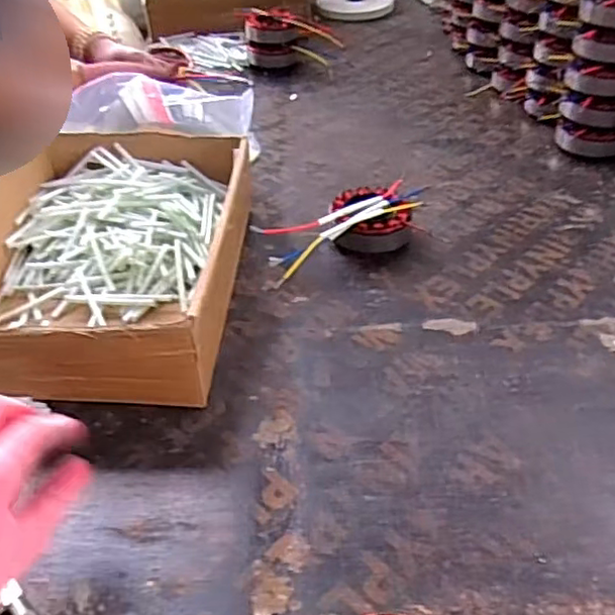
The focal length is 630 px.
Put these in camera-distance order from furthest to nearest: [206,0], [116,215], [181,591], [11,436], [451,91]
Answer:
[206,0] → [451,91] → [116,215] → [181,591] → [11,436]

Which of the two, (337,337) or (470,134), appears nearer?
(337,337)

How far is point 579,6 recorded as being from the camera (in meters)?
0.735

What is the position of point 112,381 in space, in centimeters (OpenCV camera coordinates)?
(-14.9, 5.6, 48.2)

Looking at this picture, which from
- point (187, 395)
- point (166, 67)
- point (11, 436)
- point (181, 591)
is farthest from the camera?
point (166, 67)

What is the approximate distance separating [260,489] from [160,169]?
38.6 cm

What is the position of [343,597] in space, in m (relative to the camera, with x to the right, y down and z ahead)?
(0.022, 0.176, 0.390)

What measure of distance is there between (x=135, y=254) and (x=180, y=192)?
0.104 meters

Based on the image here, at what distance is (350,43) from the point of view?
1107 mm

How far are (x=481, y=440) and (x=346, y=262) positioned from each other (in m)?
0.238

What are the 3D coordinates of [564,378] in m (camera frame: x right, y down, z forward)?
(0.209, 0.057, 0.523)

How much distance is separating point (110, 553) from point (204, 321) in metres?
0.168

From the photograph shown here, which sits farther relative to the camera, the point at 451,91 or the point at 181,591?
the point at 451,91

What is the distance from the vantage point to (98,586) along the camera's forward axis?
1.301ft

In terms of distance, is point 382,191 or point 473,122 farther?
point 473,122

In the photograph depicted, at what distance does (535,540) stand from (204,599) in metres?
0.215

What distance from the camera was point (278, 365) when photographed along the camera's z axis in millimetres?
538

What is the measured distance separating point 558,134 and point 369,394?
497mm

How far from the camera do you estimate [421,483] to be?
0.449 m

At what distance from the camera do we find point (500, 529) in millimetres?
424

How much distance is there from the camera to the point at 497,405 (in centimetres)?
50.2

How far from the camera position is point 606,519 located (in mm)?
428

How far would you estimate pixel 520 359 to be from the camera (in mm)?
541
